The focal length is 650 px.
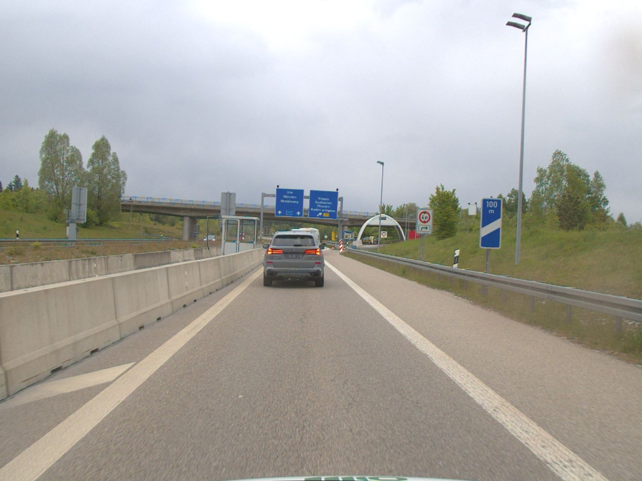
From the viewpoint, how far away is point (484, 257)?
33.3 metres

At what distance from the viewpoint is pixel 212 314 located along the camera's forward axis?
13.1 metres

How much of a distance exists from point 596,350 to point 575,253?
18778mm

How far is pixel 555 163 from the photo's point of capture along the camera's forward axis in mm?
62562

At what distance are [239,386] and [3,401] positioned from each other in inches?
88.0

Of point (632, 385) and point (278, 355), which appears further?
point (278, 355)

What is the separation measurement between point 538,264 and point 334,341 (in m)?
19.0

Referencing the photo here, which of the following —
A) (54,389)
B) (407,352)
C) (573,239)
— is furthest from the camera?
(573,239)

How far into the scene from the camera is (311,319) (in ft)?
41.0

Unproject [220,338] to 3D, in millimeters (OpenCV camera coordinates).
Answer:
(-1544, 1434, 10001)

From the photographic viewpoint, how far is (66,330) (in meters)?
7.63

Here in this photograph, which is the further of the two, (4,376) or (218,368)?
(218,368)

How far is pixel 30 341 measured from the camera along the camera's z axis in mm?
6684

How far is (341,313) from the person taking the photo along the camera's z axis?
44.3ft

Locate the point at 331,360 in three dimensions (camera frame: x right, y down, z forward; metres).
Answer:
(0.13, 1.45, 8.21)

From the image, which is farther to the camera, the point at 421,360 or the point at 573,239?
the point at 573,239

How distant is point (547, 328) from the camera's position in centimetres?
1193

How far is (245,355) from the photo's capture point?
28.4ft

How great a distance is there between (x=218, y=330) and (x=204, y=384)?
13.3 feet

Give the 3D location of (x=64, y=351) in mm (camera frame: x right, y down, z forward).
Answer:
(-2930, 1210, 7407)

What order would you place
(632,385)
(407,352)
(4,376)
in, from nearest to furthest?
(4,376), (632,385), (407,352)

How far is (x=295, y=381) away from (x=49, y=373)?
2.62 meters

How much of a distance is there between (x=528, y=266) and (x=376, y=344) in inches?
736
